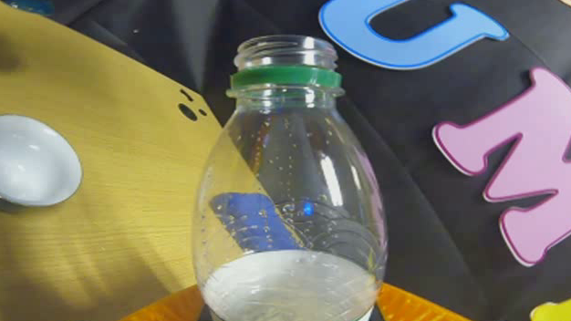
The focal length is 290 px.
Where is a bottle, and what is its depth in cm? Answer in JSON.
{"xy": [290, 218], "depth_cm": 7.6}
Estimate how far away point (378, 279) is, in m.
0.09
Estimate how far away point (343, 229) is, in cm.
7.8
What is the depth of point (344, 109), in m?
0.50
